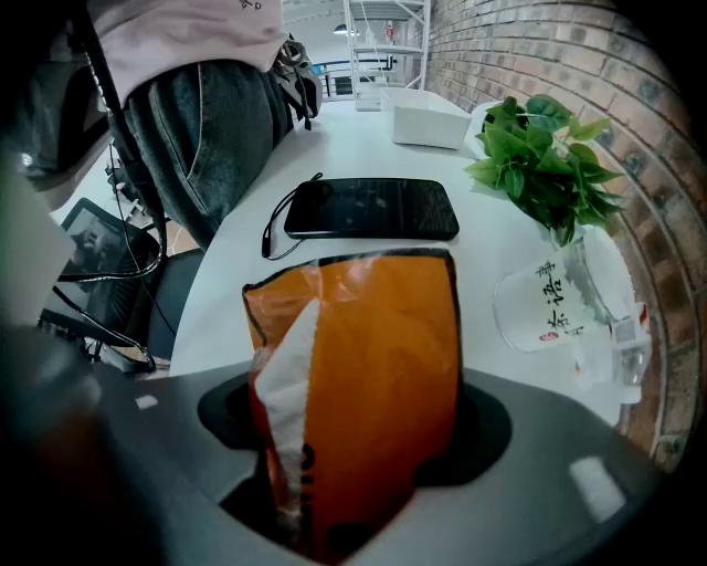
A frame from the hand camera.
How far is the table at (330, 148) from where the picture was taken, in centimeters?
around 23.1 cm
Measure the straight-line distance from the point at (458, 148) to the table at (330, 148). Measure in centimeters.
around 21.9 cm
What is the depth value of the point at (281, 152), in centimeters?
around 24.2 cm
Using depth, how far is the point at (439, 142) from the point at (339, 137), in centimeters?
around 17.3 cm
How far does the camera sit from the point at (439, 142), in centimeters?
around 21.1 cm
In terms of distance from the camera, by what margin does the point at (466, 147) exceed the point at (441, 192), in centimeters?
around 6.5 cm
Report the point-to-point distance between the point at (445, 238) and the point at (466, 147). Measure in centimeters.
around 25.3 cm
